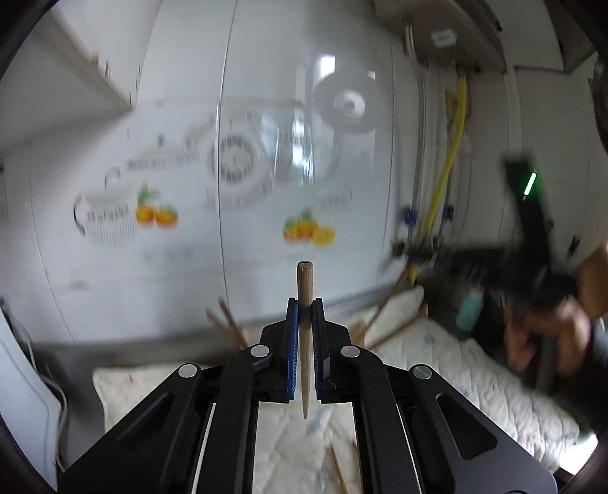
Seen from the camera, point column 373, row 383 lies at a depth of 62 mm.
The estimated distance from point column 135, row 267 to point column 373, row 383 is 345 mm.
Point column 149, row 360 appears at a camera distance of 300 mm.
The distance between the camera and point column 322, row 132 comes out to 348 mm.
The z-distance from the camera to point column 215, row 298 is 353 mm.
Point column 135, row 267 is at a depth of 275 mm.
The Euclidean distance from point column 142, row 354 to point column 298, row 192 measures 385 mm.
